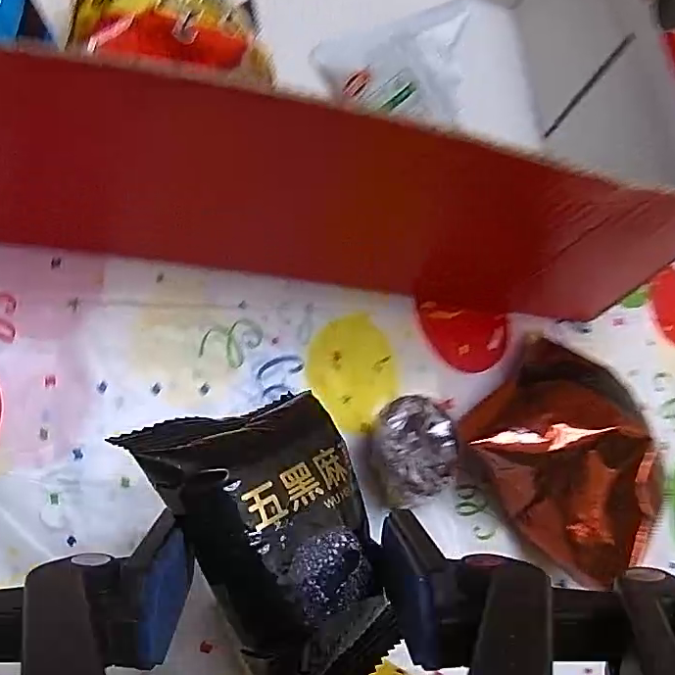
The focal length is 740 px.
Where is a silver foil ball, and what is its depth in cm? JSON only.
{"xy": [413, 452], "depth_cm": 23.1}
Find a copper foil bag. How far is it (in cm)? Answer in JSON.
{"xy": [570, 470], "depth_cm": 23.5}
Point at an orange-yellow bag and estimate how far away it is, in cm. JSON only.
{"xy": [168, 11], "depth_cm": 22.4}
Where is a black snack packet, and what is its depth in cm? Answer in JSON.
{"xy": [284, 500], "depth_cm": 13.6}
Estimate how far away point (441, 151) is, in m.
0.19
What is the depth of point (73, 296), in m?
0.25
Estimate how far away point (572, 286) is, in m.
0.27
